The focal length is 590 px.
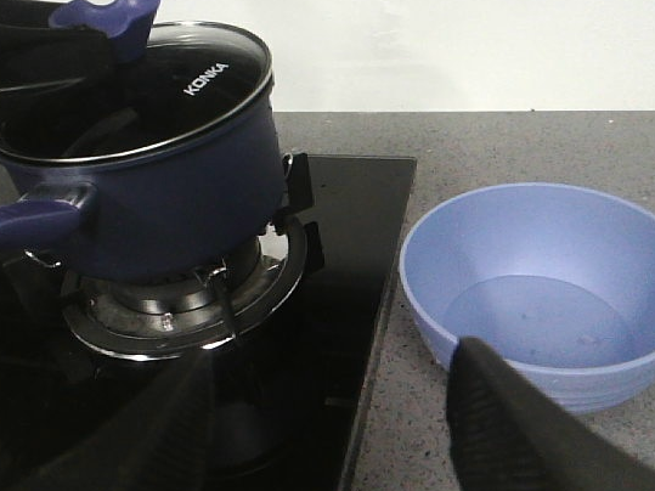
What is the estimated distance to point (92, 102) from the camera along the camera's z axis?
333 mm

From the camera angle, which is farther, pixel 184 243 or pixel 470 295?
pixel 470 295

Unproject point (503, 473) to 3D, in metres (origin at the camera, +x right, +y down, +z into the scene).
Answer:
(0.026, 0.033, 0.088)

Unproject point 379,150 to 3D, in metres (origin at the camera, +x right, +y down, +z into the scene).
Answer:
(0.050, -0.092, 0.569)

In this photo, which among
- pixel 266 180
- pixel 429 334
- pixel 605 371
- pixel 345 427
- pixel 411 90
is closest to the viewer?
pixel 605 371

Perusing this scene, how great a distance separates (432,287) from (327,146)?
0.266m

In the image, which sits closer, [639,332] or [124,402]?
[639,332]

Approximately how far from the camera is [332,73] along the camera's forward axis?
0.619 meters

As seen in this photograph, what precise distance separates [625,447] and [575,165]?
271mm

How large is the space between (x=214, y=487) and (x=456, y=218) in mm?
204

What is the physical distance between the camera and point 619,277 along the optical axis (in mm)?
340

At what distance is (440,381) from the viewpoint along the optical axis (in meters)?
0.349

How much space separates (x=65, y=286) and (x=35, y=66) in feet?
0.603

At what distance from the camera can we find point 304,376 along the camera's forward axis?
1.185 feet

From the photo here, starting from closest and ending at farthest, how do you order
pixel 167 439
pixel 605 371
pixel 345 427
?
pixel 167 439, pixel 605 371, pixel 345 427

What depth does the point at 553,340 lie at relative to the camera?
0.352 metres

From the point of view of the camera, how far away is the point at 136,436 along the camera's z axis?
3.20 inches

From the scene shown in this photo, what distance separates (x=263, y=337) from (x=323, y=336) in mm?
40

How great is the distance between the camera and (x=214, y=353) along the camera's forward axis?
1.257 feet

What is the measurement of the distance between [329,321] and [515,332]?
0.383 ft

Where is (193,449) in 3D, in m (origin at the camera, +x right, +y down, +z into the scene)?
(-0.022, 0.033, 0.100)

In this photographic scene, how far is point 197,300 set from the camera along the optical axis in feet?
1.291

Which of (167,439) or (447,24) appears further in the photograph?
(447,24)
